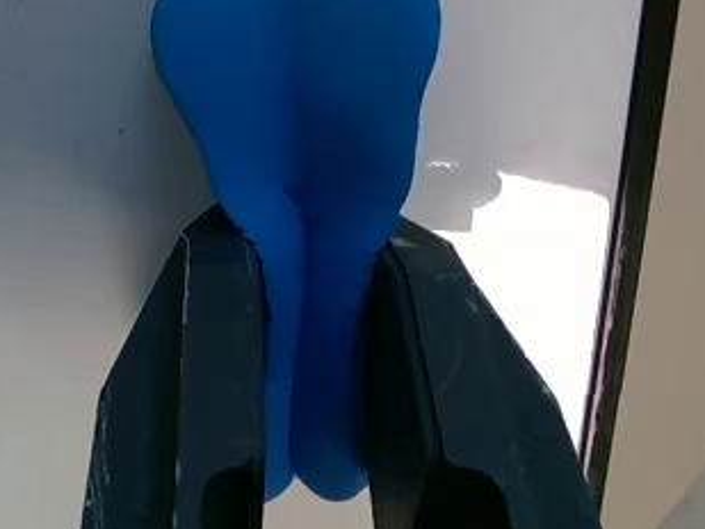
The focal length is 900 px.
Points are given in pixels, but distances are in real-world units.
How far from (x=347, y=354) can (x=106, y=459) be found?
38mm

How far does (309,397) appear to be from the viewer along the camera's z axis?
113 millimetres

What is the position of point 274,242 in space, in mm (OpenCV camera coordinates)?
(-9, -3, 107)

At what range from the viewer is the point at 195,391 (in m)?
0.085

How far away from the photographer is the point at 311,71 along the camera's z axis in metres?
0.103

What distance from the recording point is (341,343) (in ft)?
0.364

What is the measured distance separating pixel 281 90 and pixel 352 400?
3.9 cm

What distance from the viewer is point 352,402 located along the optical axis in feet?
0.372

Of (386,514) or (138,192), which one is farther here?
(138,192)

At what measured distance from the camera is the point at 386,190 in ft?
0.351

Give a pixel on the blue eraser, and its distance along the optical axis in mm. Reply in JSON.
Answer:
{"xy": [300, 83], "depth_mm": 104}

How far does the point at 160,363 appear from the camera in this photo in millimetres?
90

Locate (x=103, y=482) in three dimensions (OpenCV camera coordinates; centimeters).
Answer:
(-2.2, 1.9, 7.9)

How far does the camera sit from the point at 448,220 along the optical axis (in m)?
0.156

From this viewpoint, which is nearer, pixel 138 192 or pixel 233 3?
pixel 233 3
